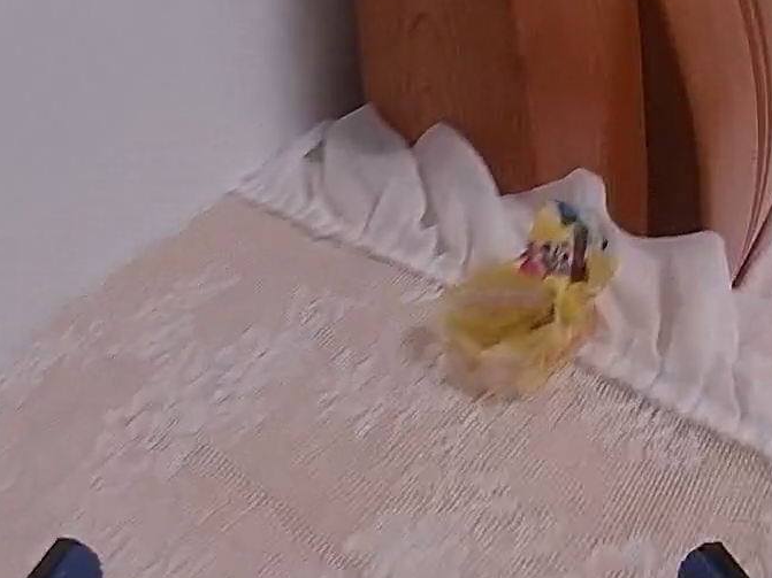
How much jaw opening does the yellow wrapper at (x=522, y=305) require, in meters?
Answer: 0.041 meters
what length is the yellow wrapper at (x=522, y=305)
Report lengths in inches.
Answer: 2.9 inches
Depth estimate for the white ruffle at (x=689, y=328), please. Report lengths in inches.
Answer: 9.6 inches
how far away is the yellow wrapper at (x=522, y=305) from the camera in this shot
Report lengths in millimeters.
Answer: 227 millimeters
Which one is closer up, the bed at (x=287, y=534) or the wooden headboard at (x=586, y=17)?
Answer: the bed
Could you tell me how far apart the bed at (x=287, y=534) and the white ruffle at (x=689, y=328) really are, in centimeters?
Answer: 15.9 centimeters
